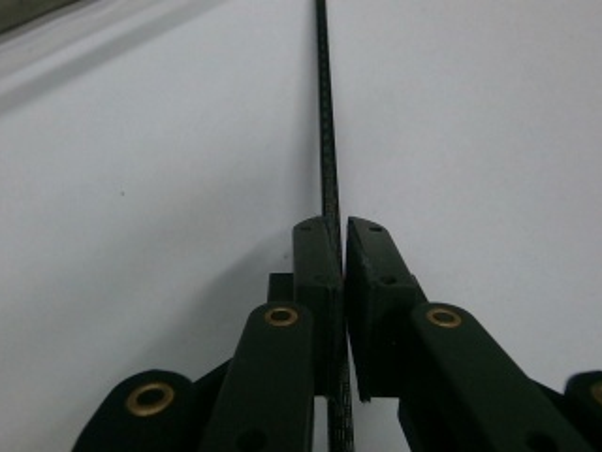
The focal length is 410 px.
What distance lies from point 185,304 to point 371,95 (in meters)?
0.105

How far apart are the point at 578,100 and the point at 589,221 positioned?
0.189 ft

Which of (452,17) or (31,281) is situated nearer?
(31,281)

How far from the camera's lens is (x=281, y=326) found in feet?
0.230

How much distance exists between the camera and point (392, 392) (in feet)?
0.263

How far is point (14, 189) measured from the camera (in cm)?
13.2

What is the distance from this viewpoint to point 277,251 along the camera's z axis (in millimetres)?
132

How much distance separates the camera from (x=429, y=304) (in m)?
0.076

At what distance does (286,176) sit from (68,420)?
9.6cm

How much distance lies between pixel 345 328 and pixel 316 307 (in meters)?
0.013

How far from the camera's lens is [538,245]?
14.1cm

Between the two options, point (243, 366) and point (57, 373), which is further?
point (57, 373)

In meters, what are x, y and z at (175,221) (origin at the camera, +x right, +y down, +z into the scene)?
(-0.041, -0.002, 0.132)

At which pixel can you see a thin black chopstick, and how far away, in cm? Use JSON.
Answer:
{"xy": [326, 123], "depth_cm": 15.2}

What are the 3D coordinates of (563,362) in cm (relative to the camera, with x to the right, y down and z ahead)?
(8.1, 4.2, 12.6)

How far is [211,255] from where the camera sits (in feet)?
0.423

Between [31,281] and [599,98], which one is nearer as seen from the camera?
[31,281]

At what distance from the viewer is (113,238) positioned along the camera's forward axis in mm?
128
